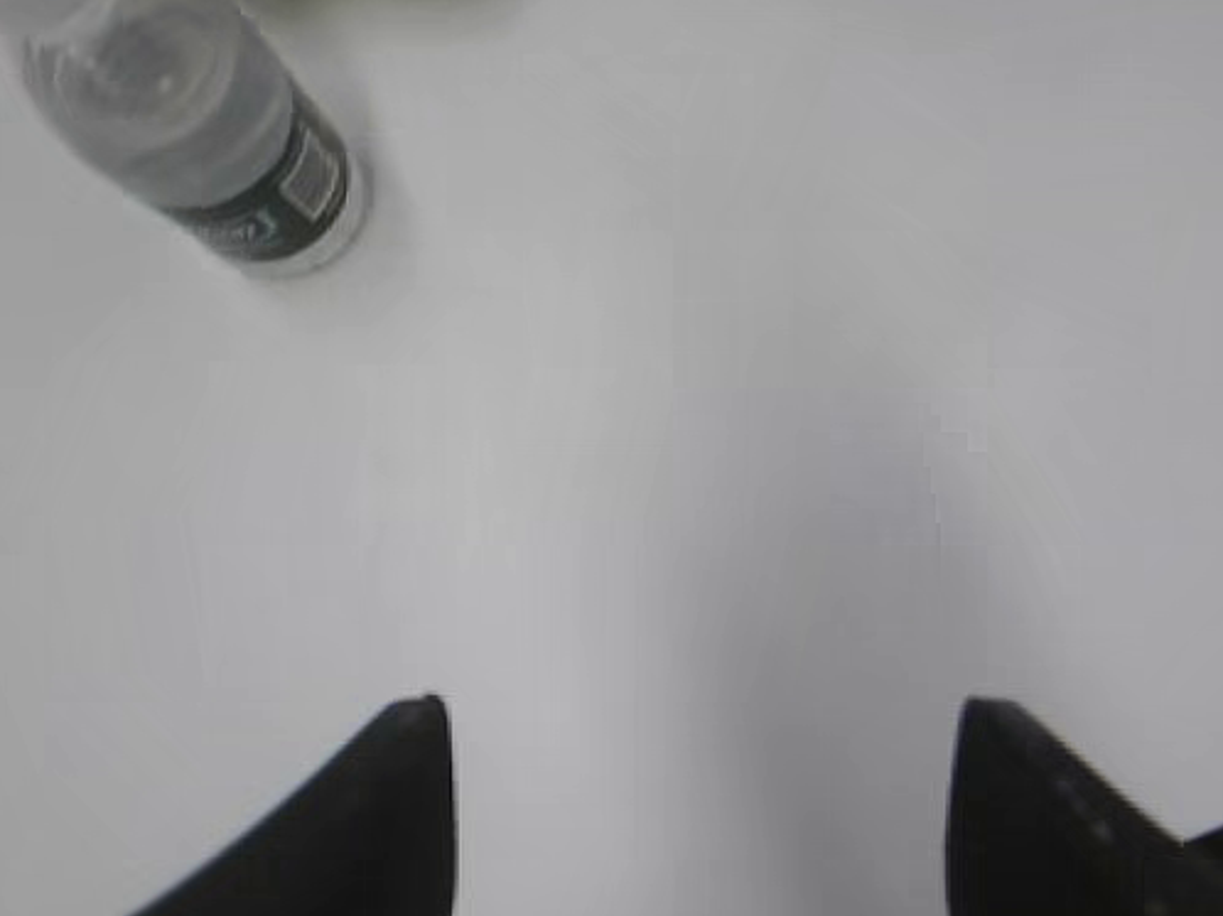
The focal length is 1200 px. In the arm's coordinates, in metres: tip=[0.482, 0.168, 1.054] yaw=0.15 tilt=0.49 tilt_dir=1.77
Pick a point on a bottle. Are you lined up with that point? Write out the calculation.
Bottle: at (146, 69)
Where the gripper would land: (698, 661)
Offset right in the image ≈ -0.138 m
Offset up in the image ≈ 0.147 m
Image right, in the arm's axes = (cos(yaw), sin(yaw)) = (cos(0.15), sin(0.15)) = (0.989, 0.149)
Image up, in the arm's axes = (-sin(yaw), cos(yaw)) = (-0.149, 0.989)
Move = offset right × image right + offset up × image up = -0.138 × (0.989, 0.149) + 0.147 × (-0.149, 0.989) = (-0.158, 0.125) m
Goal = tip + move = (0.482, 0.168) + (-0.158, 0.125) = (0.324, 0.293) m
Distance to move = √((-0.158)² + 0.125²) = 0.201 m
Lined up (within 0.02 m)? 0.201 ≥ 0.02, so no
